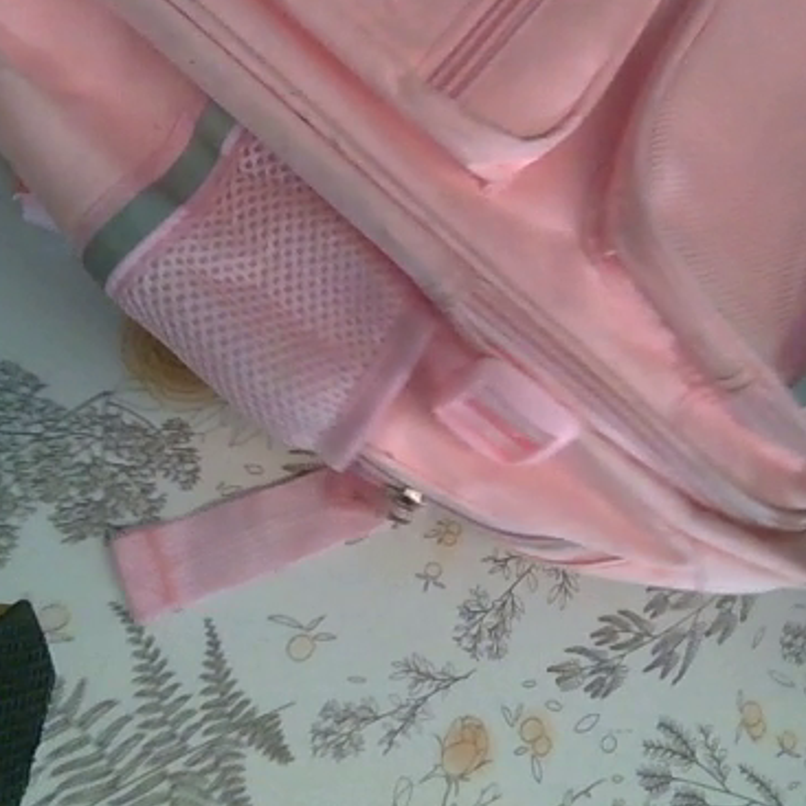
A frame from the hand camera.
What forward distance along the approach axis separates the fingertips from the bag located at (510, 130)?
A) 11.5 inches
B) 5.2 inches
B

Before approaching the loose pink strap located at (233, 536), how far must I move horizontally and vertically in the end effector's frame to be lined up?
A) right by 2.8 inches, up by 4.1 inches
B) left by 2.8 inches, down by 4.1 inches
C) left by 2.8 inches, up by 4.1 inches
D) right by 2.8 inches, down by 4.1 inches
B

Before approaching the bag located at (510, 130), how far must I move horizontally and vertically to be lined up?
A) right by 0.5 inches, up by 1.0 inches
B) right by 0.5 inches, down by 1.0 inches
A

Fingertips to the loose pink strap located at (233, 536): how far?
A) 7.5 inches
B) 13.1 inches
A

